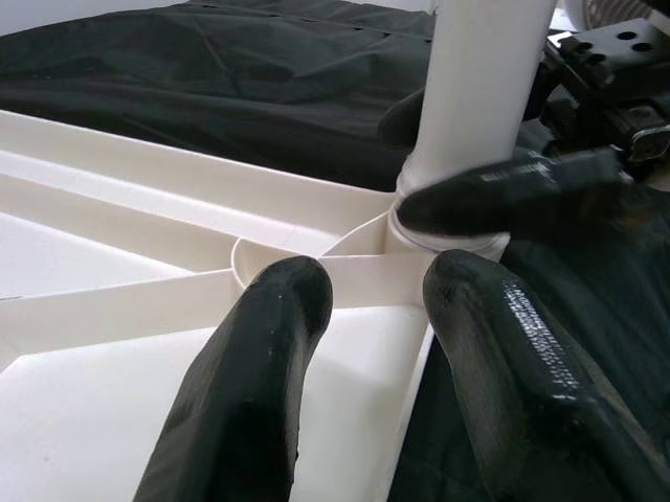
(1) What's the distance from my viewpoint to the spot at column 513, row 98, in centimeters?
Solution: 13.6 cm.
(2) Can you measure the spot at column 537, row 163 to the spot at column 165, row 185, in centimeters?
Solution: 20.4 cm.
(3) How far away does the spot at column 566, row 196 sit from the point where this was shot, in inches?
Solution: 5.3 in.
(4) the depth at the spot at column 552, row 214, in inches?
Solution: 5.4 in.
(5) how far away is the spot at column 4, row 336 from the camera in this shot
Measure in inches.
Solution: 6.7 in.
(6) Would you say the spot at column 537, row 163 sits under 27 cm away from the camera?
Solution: Yes.
